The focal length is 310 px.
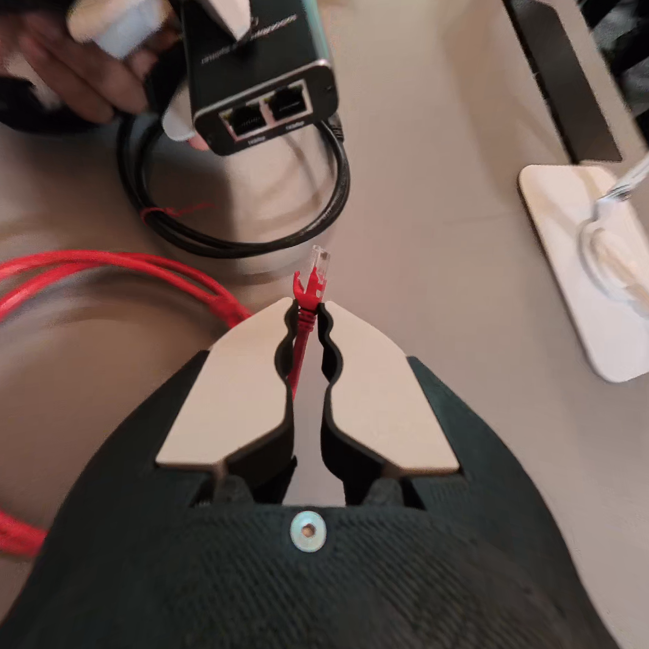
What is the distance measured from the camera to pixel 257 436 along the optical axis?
0.229ft

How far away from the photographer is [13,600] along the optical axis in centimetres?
12.5

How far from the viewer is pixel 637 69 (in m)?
2.051

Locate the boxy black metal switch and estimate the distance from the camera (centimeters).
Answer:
(261,71), 10.1 centimeters

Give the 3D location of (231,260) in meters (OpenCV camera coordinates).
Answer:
(-0.061, -0.041, 0.193)

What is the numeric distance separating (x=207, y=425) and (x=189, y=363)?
1.00 inches

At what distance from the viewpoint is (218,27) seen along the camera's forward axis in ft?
0.356

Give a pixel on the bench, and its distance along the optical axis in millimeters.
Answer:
[419,193], 267 millimeters

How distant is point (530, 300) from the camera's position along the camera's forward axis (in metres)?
0.283

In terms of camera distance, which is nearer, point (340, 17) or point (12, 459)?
point (12, 459)

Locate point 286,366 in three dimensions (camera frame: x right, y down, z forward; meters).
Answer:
(-0.013, 0.014, 0.101)

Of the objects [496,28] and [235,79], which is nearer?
[235,79]

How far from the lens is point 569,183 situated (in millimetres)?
343

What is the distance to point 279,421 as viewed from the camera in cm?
7.3

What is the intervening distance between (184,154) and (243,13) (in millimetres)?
122

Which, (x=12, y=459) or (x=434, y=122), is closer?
(x=12, y=459)

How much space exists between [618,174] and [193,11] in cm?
50.1

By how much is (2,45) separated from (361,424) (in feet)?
0.768

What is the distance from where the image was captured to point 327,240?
22.3 cm

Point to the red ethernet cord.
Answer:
(64, 268)
